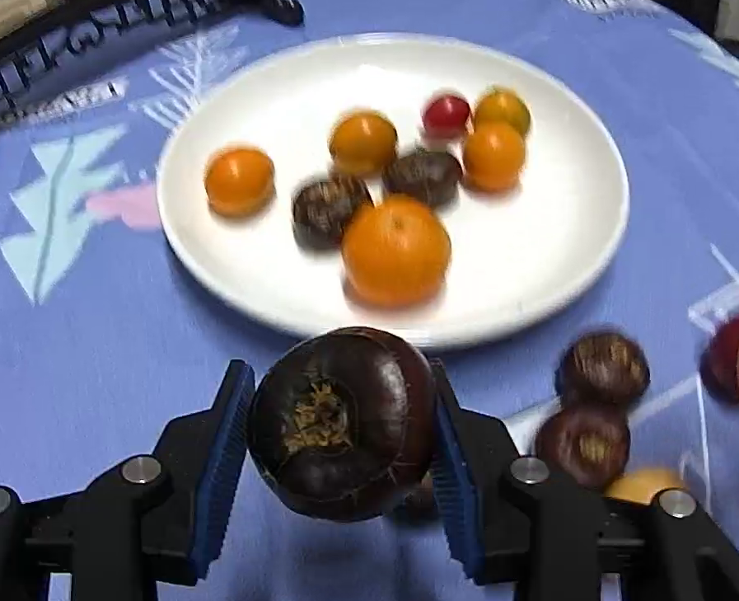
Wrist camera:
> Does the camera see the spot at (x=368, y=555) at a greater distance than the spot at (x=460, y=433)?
Yes.
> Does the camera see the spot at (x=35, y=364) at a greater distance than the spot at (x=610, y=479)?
Yes.
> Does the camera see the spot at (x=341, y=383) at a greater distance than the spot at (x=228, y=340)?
No.
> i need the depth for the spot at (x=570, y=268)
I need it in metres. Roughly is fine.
0.22 m.
